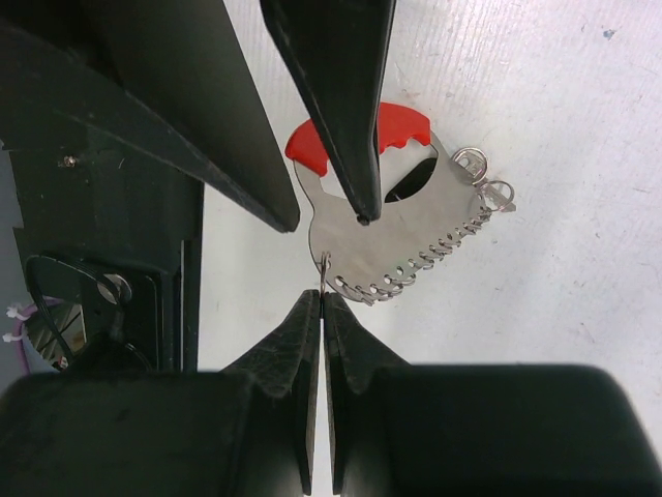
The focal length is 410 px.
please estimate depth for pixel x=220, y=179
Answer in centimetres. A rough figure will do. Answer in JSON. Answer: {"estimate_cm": 9}
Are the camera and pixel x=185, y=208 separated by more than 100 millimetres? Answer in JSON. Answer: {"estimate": true}
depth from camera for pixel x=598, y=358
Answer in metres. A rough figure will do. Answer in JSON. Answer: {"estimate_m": 0.31}
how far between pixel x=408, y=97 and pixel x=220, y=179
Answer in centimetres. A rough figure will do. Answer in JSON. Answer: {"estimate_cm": 18}
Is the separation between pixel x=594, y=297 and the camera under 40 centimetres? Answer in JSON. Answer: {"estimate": true}
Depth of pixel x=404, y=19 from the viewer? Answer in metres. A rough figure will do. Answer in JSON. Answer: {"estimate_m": 0.23}
